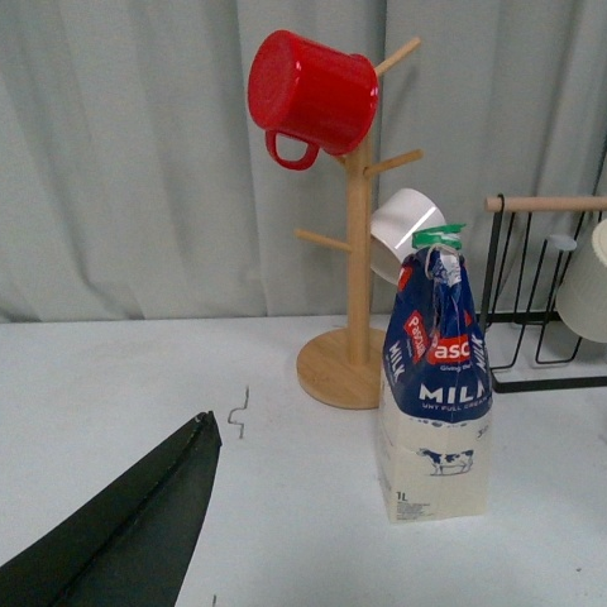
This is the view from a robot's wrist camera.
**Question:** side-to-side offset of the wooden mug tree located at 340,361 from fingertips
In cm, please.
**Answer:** Left by 3.9 centimeters.

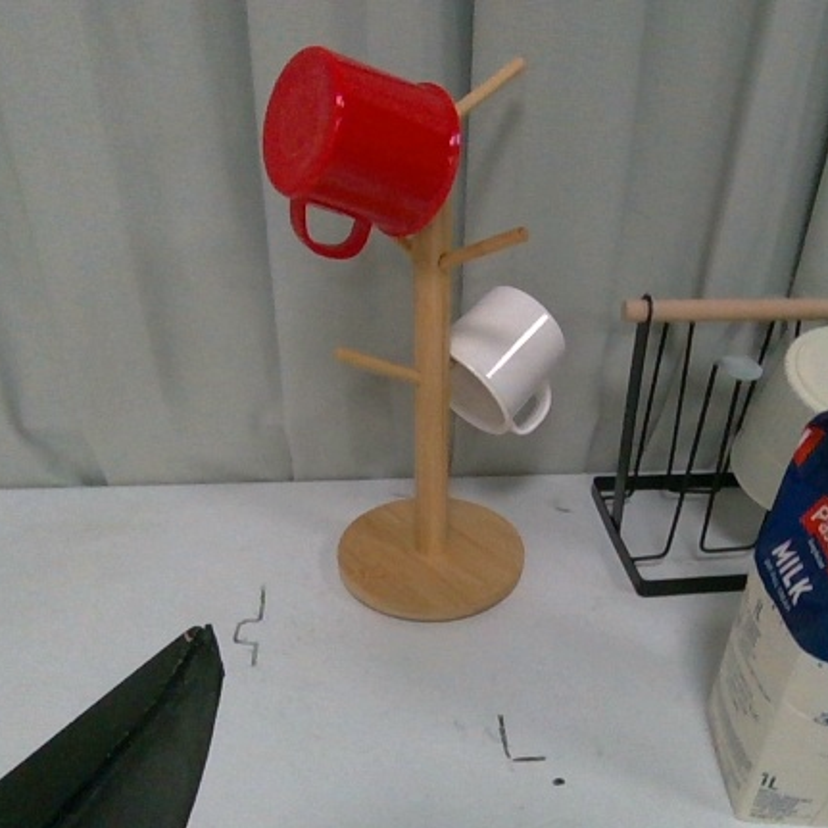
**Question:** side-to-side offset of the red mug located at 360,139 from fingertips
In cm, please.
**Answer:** Left by 4.8 centimeters.

